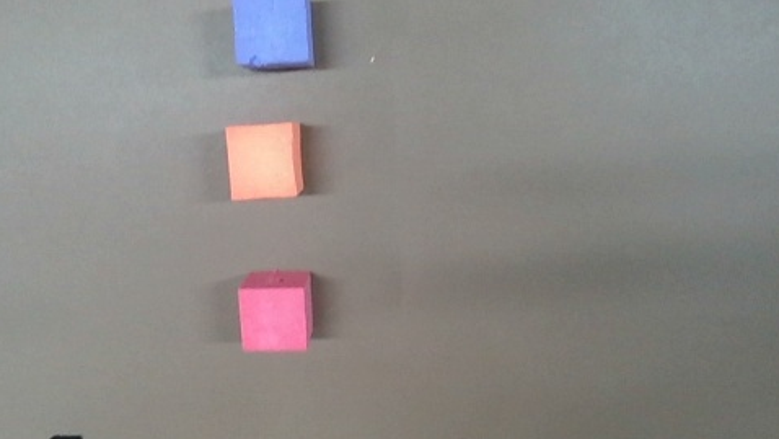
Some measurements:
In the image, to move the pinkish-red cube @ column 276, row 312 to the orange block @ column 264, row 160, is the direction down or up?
up
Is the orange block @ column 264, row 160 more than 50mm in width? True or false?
true
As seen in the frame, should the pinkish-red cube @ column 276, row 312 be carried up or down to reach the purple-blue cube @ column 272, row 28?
up
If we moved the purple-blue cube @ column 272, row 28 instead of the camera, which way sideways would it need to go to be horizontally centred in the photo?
right
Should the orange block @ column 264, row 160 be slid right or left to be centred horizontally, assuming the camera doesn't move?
right
